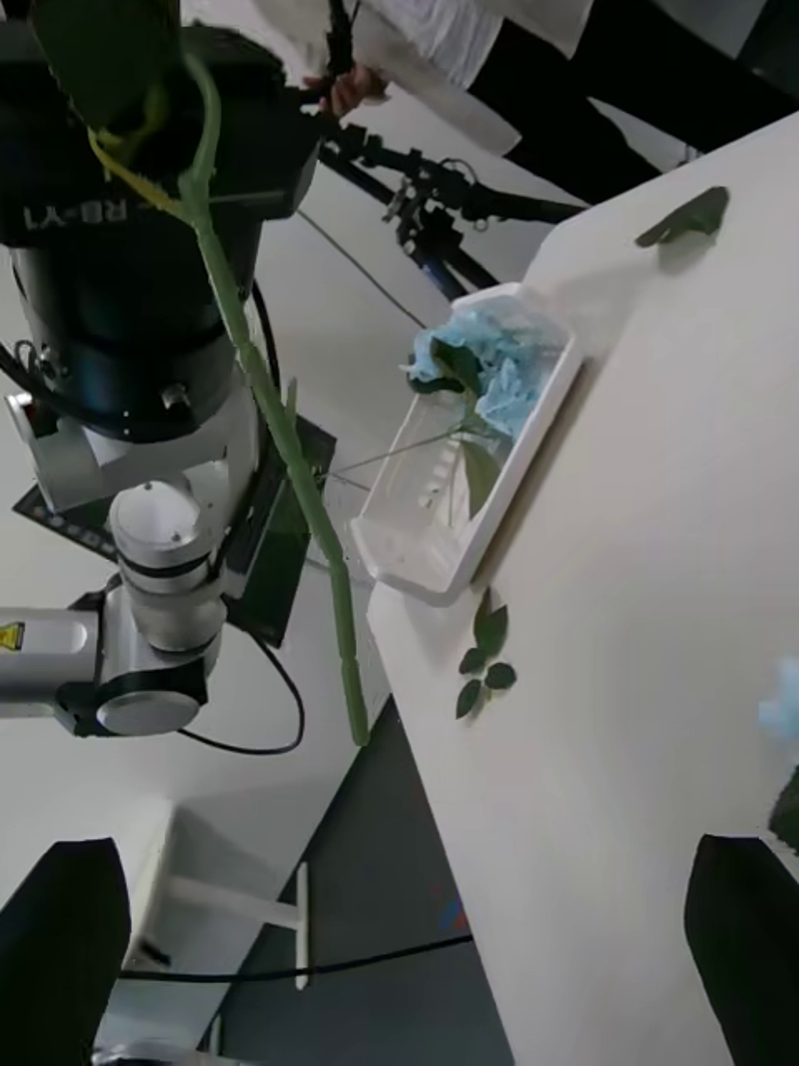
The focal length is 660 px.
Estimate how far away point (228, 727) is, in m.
2.89
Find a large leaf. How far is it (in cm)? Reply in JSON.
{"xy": [104, 60], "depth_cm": 16.7}
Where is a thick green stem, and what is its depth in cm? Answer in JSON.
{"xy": [195, 184], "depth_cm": 17.8}
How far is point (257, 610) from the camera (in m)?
1.59
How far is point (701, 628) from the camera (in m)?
0.43
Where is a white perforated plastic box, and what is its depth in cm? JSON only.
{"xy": [416, 523], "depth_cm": 99.2}
